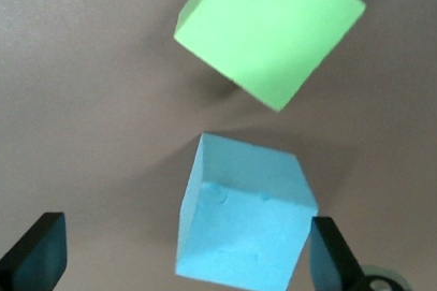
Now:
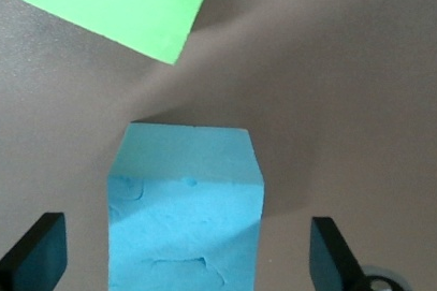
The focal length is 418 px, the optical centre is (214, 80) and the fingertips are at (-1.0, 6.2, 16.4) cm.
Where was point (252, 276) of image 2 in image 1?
[290, 274]
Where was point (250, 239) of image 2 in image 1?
[296, 248]
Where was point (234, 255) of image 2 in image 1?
[281, 256]
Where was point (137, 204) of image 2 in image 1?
[220, 206]
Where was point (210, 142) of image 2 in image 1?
[269, 162]
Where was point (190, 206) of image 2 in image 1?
[258, 215]
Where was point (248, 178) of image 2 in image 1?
[305, 201]
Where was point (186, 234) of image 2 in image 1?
[249, 235]
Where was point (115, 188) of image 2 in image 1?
[206, 192]
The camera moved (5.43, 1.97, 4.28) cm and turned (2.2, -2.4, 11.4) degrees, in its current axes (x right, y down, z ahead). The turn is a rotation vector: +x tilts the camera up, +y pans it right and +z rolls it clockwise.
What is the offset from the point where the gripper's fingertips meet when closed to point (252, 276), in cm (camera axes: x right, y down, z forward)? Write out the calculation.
In image 1: (290, 274)
Lens distortion: small
With the camera's turn undone = (290, 274) rotated by (-2.2, 2.4, -11.4) degrees = (349, 275)
Parallax in x = 349 - 252 = 97 px
Pixels from centre = 349 - 214 = 135 px
Depth = (focal length * move right - pixels from centre * move ahead) / parallax = (418 * 5.43 - 135 * 4.28) / 97 = (2269.74 - 577.8) / 97 = 1691.94 / 97 = 17.4 cm
Right of the camera = (x - centre x) * depth / focal length = (252 - 214) * 17.4 / 418 = 1.6 cm
Down from the camera = (y - centre y) * depth / focal length = (276 - 80) * 17.4 / 418 = 8.2 cm
Offset = (right, down, depth) - fingertips = (1.6, 8.2, 17.4) - (-1.0, 6.2, 16.4) = (2.6, 2.0, 1.0) cm
Between the fingers? no
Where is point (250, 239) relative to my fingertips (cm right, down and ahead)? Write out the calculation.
In image 1: (296, 248)
Lens distortion: small
With the camera's turn undone = (296, 248) rotated by (-2.2, 2.4, -11.4) degrees = (350, 247)
Parallax in x = 350 - 250 = 100 px
Pixels from centre = 350 - 214 = 136 px
Depth = (focal length * move right - pixels from centre * move ahead) / parallax = (418 * 5.43 - 136 * 4.28) / 100 = (2269.74 - 582.08) / 100 = 1687.66 / 100 = 16.9 cm
Right of the camera = (x - centre x) * depth / focal length = (250 - 214) * 16.9 / 418 = 1.5 cm
Down from the camera = (y - centre y) * depth / focal length = (239 - 80) * 16.9 / 418 = 6.4 cm
Offset = (right, down, depth) - fingertips = (1.5, 6.4, 16.9) - (-1.0, 6.2, 16.4) = (2.5, 0.2, 0.5) cm
Between the fingers? maybe
